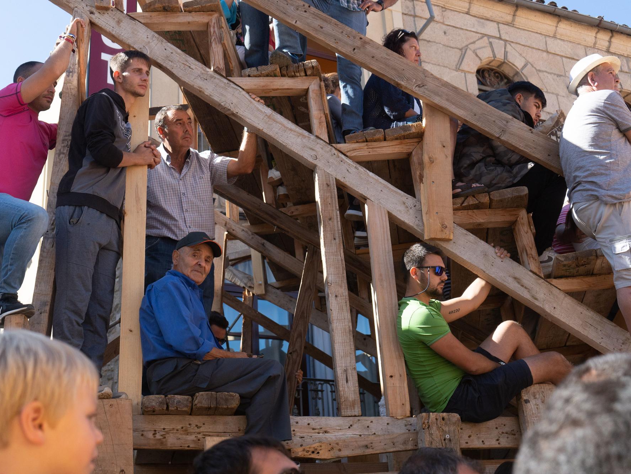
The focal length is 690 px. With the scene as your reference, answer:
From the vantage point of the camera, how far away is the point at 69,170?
3.96m

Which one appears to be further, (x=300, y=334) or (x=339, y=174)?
(x=300, y=334)

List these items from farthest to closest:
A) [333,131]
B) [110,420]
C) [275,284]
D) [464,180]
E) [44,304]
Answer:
[275,284], [333,131], [464,180], [44,304], [110,420]

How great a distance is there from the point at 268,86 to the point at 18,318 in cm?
228

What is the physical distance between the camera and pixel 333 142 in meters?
5.25

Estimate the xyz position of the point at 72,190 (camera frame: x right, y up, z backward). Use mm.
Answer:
(-1360, 263, -3865)

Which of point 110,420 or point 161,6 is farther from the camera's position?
point 161,6

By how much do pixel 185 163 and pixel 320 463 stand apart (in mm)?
2168

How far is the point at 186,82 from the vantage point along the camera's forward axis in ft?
14.7

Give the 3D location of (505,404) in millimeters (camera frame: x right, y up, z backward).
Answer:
(994, -877, -3645)

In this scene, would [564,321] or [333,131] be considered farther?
[333,131]

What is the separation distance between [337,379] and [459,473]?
144 centimetres

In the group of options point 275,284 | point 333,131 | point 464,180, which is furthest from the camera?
point 275,284

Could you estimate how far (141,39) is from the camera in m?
4.58

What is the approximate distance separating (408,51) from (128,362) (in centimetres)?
336

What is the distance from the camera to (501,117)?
433cm

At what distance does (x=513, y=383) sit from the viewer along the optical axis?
368 centimetres

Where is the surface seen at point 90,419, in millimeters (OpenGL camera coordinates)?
(-488, -394, -1494)

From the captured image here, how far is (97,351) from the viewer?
12.6 ft

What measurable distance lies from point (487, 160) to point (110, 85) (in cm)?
581

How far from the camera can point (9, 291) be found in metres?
3.48

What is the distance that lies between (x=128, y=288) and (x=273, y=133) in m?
1.34

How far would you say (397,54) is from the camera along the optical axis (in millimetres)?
4505
